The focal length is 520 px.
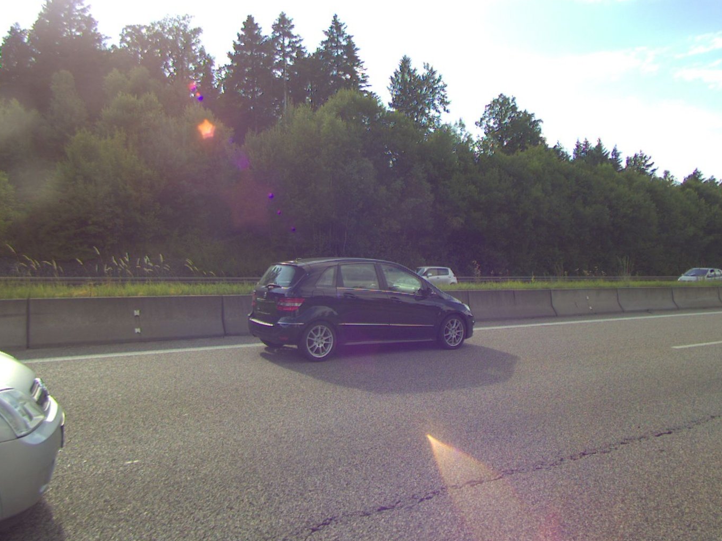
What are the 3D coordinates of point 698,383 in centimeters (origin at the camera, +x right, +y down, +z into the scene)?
(424, 137, 705)

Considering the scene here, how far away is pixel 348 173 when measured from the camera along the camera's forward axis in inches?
1445

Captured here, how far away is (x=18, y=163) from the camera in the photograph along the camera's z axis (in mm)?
44422

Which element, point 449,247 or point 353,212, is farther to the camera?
point 449,247

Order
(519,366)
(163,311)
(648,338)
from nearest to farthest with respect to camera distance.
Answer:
(519,366), (163,311), (648,338)

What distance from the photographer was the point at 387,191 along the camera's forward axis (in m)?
38.3

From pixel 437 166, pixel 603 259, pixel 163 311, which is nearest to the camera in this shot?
pixel 163 311

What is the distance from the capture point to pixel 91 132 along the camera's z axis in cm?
3202

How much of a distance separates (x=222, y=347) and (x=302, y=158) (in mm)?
30546

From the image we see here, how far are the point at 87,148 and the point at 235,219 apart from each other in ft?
33.8

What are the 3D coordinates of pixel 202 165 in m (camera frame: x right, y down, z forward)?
(-10.87, -6.90, 35.14)

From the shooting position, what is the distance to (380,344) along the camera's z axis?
9.48 m

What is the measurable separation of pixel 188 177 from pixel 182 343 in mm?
31307

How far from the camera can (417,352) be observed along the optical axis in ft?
28.7

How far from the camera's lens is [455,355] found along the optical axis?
8.38m

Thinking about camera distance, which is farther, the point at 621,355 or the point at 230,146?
the point at 230,146

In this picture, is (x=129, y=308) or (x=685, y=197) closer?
(x=129, y=308)

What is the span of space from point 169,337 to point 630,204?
56812mm

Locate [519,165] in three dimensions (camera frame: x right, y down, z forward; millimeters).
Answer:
(13906, -8947, 47742)

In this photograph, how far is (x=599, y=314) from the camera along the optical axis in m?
15.9

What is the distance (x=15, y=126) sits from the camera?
43.2 metres

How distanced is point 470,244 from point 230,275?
40.4 metres

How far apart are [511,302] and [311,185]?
22405 mm
